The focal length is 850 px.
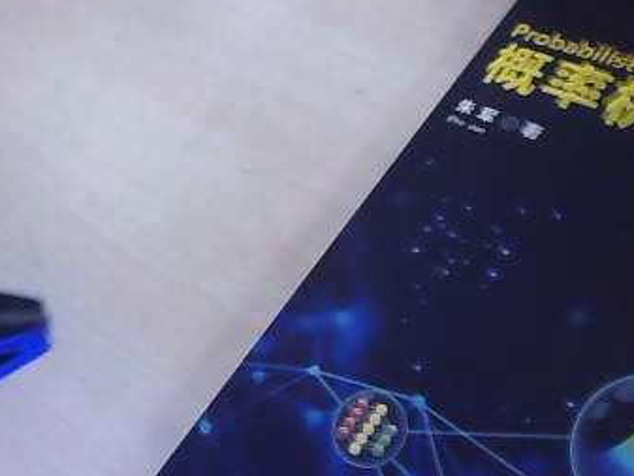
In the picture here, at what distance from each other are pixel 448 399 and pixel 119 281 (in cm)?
15.2

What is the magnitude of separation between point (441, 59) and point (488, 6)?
3.5 cm

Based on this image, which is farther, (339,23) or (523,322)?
(339,23)

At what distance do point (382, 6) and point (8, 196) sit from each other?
19.6cm

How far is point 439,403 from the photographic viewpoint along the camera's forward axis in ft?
0.901

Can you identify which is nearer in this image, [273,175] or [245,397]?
[245,397]

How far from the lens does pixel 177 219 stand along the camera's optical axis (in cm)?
36.5

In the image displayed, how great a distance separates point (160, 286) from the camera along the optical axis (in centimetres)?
35.1

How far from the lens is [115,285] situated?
1.172ft

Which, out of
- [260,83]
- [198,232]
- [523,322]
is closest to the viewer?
[523,322]

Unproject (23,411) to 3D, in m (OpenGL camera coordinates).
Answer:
(-0.114, -0.067, -0.339)

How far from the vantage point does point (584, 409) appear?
26.1 cm

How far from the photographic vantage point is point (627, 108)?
307 millimetres

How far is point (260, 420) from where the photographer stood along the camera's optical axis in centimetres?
29.0

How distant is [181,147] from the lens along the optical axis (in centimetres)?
38.5

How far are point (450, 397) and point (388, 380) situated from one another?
0.021 m

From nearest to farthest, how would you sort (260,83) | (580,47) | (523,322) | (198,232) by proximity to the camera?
(523,322) → (580,47) → (198,232) → (260,83)

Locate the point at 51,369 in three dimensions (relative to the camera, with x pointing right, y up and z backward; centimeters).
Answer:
(-10.5, -5.2, -34.5)

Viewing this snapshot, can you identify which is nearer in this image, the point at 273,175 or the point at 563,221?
the point at 563,221

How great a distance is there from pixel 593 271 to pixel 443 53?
0.133 m

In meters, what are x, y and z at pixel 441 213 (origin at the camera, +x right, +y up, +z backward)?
(0.045, 0.009, -0.307)

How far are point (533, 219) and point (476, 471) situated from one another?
0.087 m

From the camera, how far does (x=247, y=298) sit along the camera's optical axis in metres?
0.337
